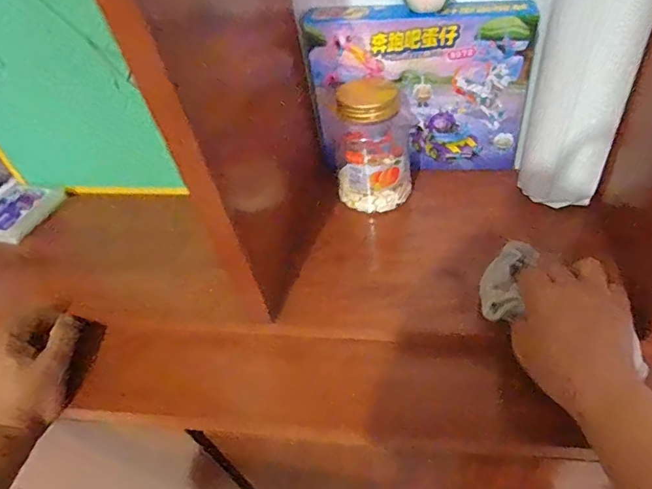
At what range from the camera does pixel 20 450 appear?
38.3 cm

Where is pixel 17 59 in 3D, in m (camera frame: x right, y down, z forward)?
(-0.308, -0.187, 0.515)

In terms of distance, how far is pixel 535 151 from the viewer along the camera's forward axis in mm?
445

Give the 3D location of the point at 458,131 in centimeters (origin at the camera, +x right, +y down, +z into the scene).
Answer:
(15.9, -13.1, 50.7)

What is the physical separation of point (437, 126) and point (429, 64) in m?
0.071

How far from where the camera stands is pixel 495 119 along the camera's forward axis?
48.4 centimetres

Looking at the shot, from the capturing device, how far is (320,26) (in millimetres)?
464

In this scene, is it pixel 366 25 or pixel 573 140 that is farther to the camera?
pixel 366 25

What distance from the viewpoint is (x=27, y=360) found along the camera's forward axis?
41.0 centimetres

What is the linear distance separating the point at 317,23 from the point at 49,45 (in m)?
0.280

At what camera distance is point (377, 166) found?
46.4 centimetres

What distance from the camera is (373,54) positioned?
1.537 ft

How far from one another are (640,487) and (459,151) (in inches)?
15.31

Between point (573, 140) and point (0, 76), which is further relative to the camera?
point (0, 76)

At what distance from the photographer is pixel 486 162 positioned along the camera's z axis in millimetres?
518

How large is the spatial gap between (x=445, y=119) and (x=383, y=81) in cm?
8.1

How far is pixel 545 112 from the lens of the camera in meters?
0.413

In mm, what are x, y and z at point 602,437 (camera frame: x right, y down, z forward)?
(178, 123, 249)

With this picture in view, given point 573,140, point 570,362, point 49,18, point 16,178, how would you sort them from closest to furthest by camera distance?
point 570,362 < point 573,140 < point 49,18 < point 16,178

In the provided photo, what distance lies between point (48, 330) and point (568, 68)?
0.527 metres

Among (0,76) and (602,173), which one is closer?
(602,173)

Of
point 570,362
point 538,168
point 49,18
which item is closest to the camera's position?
point 570,362
